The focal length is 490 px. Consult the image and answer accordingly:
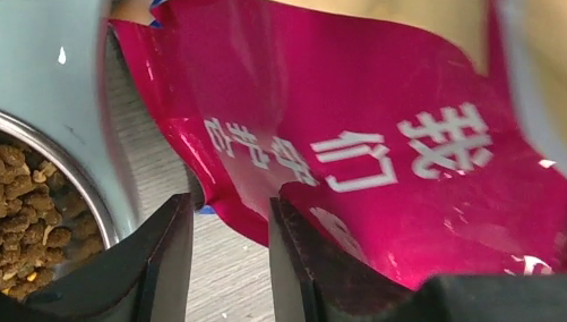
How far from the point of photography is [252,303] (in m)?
0.25

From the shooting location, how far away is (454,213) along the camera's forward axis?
9.6 cm

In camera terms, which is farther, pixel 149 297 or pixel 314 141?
pixel 314 141

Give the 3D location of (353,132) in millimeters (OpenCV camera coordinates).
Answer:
(13, -6, 97)

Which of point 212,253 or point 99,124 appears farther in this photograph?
point 212,253

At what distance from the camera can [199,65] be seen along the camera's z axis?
131mm

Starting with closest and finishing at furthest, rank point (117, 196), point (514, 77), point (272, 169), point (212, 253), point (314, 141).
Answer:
point (514, 77) → point (314, 141) → point (272, 169) → point (117, 196) → point (212, 253)

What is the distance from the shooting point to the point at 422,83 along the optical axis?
0.08m

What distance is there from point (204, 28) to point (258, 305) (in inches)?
6.85

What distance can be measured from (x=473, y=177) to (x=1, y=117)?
0.12m

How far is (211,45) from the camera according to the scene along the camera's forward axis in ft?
0.40

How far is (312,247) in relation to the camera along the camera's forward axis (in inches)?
4.05

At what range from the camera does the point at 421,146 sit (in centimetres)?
8.9

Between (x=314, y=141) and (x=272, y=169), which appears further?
(x=272, y=169)

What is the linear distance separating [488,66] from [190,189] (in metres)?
0.17

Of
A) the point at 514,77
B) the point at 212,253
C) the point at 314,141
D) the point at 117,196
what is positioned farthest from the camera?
the point at 212,253

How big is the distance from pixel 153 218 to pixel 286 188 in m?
0.04

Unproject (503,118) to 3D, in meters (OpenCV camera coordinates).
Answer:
(0.031, -0.006, 0.073)

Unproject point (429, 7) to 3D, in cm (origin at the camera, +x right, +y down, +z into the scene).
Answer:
(2.1, -2.2, 7.2)

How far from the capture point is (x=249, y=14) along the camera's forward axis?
10.1cm

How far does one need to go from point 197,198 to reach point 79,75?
0.10 metres

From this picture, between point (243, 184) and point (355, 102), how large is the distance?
2.72 inches

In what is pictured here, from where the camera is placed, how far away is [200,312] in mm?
239
